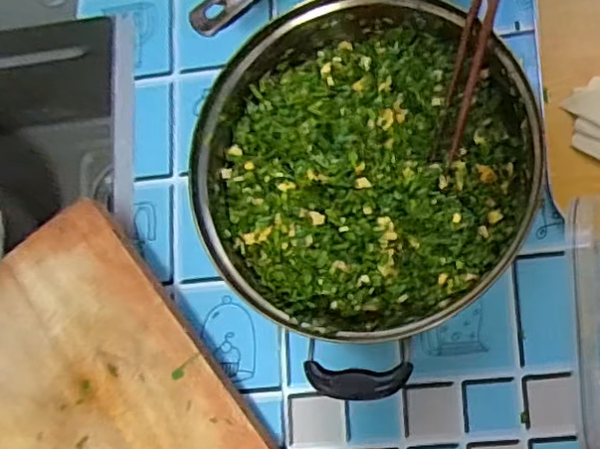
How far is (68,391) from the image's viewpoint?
0.583 meters

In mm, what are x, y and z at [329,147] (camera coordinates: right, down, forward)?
(27, -60, 499)

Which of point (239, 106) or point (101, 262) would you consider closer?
point (239, 106)

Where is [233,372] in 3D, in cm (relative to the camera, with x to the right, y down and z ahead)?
(-5.2, 12.8, 56.4)

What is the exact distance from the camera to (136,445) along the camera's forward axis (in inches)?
21.99

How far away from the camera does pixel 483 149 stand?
48.8cm

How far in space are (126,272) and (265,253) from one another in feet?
0.435

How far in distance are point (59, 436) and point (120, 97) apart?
0.306 m

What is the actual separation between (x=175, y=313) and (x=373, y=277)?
177mm

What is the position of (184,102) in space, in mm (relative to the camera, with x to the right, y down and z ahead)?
(-99, -113, 639)

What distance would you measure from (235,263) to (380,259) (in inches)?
4.37

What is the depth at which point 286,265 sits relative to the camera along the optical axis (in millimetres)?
498

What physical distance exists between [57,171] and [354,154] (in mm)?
541

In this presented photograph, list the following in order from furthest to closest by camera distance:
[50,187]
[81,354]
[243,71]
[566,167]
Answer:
[50,187] → [81,354] → [243,71] → [566,167]

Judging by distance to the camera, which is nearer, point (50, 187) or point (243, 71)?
point (243, 71)

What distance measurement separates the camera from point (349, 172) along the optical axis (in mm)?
497

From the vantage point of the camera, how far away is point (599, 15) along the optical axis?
0.489 m

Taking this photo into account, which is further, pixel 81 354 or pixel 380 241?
pixel 81 354

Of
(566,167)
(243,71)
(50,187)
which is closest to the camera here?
(566,167)

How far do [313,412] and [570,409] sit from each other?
215 millimetres

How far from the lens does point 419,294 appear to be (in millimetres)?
495

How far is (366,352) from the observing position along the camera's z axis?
1.628 ft

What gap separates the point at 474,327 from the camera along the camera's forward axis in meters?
0.497
